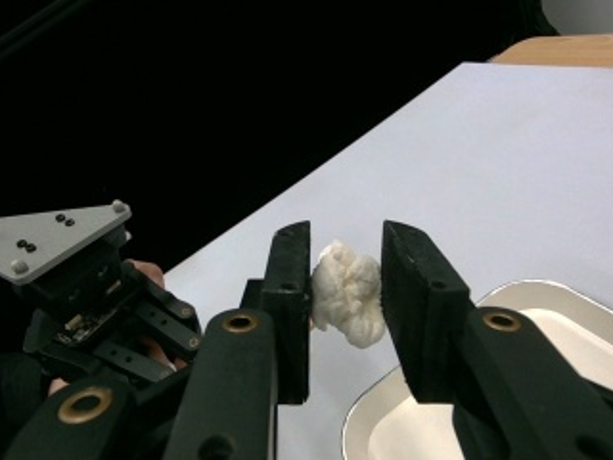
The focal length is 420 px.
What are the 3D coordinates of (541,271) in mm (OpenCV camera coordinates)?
(145, 25, 254)

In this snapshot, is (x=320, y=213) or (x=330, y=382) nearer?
(x=330, y=382)

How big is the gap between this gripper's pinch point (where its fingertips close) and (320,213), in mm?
335

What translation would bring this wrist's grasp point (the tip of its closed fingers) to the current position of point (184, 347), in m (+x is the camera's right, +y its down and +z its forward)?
(-0.075, 0.057, 0.111)

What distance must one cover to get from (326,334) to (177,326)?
0.117 metres

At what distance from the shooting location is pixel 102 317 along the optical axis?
0.740 feet

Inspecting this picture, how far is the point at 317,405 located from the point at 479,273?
0.451ft

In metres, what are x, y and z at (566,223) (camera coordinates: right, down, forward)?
(0.172, -0.004, 0.272)

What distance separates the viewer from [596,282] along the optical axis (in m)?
0.230

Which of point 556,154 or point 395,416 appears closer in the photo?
point 395,416

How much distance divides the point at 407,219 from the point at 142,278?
0.221 m

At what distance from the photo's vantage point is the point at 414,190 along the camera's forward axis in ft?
1.283

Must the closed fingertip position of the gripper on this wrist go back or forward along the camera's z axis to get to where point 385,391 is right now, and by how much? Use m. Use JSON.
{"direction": "forward", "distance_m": 0.121}

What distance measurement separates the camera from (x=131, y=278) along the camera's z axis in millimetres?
240

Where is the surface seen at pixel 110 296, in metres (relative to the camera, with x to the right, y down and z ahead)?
(-0.108, 0.036, 0.230)

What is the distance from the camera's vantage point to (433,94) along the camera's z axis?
538 mm

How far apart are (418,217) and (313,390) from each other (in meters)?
0.170

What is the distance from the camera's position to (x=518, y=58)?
523mm

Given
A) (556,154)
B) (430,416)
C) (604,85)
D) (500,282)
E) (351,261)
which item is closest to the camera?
(351,261)

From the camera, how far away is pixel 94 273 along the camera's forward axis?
0.690ft

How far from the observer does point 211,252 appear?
510 mm

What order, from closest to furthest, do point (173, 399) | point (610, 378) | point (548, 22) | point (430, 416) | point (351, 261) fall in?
1. point (173, 399)
2. point (351, 261)
3. point (610, 378)
4. point (430, 416)
5. point (548, 22)

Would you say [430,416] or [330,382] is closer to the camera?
[430,416]

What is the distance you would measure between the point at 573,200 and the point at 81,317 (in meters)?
0.316

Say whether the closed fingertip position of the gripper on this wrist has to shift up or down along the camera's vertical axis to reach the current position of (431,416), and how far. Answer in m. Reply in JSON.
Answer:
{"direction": "down", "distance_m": 0.092}

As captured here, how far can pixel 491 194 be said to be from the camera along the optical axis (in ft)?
1.086

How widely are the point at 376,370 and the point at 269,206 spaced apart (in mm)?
304
